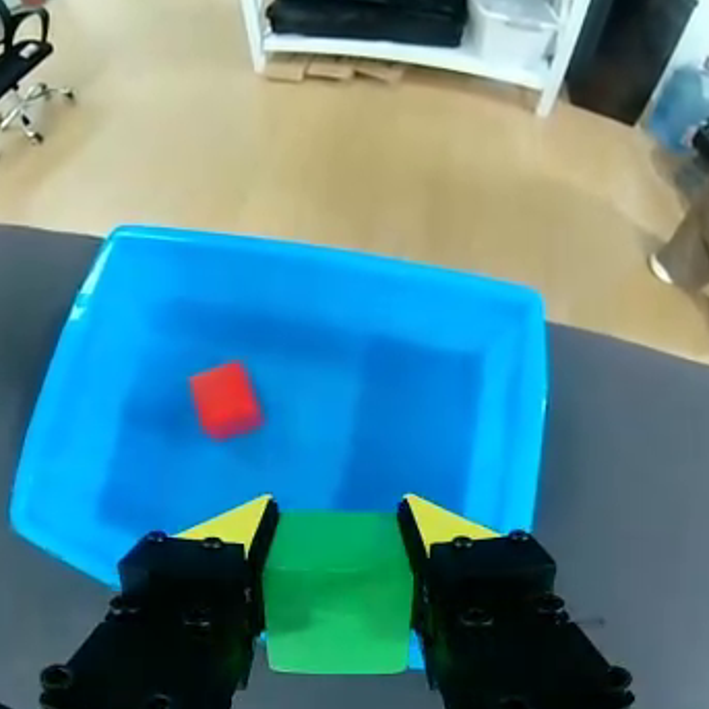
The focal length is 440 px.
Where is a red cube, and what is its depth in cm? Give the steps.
Location: (226, 406)
Endpoints: (214, 368), (235, 432)
Size in pixels = sqrt((235 - 214)**2 + (432 - 368)**2) = 67 px
True size ~ 3.5 cm
Depth = focal length * true size / size in pixels = 440 * 3.5 / 67 = 23.0 cm
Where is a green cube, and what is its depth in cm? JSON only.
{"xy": [337, 581], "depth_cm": 8.5}
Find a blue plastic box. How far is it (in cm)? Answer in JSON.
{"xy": [397, 371], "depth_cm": 24.8}
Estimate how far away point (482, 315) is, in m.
0.205
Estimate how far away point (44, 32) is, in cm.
108.0
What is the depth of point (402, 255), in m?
1.116
